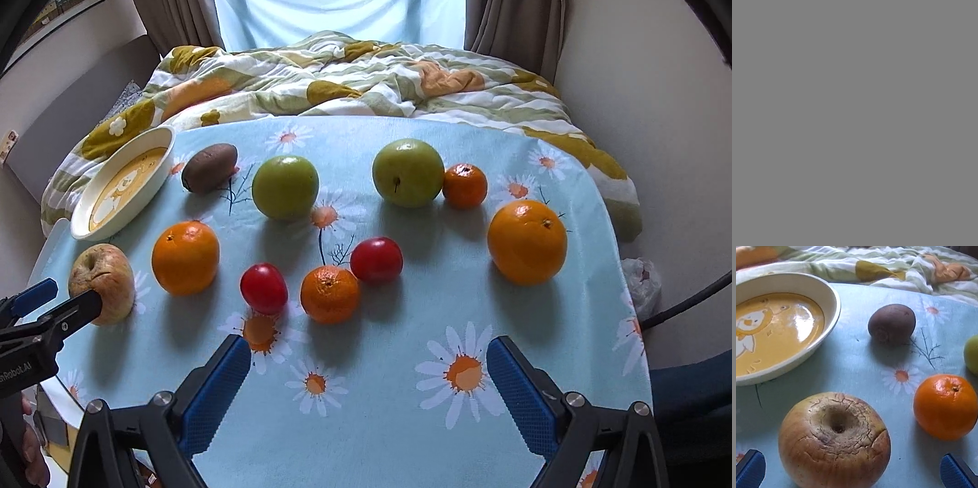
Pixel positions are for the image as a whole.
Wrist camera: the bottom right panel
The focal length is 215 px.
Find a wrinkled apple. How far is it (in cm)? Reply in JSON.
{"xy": [834, 445], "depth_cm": 11.1}
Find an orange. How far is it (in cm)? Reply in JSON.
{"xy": [945, 406], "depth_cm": 14.7}
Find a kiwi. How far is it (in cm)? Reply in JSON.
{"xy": [891, 324], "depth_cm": 21.1}
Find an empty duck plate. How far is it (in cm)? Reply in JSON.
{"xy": [833, 309], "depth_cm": 22.2}
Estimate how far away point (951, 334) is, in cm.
25.4
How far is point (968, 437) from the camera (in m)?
0.177
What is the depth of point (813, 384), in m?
0.203
